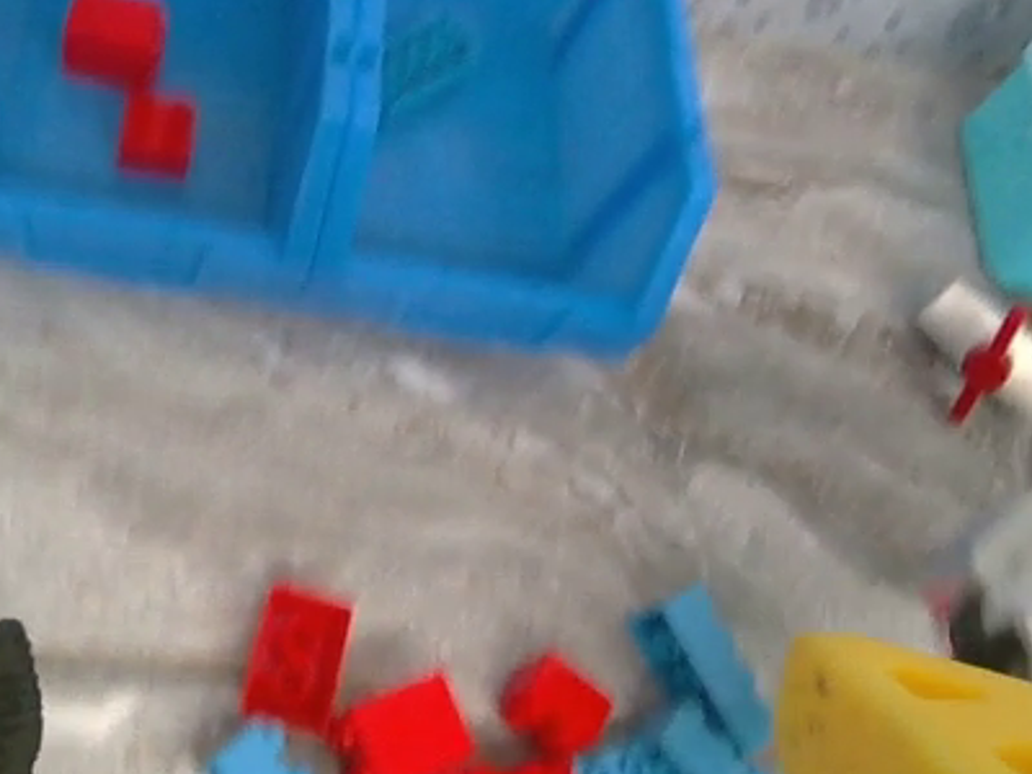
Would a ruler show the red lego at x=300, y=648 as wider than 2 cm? Yep
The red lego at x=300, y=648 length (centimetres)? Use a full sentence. The longest side of the red lego at x=300, y=648 is approximately 4.6 cm.
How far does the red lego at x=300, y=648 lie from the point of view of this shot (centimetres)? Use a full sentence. The red lego at x=300, y=648 lies at roughly 36.8 cm from the camera.
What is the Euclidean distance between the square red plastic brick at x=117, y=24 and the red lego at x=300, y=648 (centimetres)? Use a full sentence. The actual distance between the square red plastic brick at x=117, y=24 and the red lego at x=300, y=648 is close to 28.5 cm.
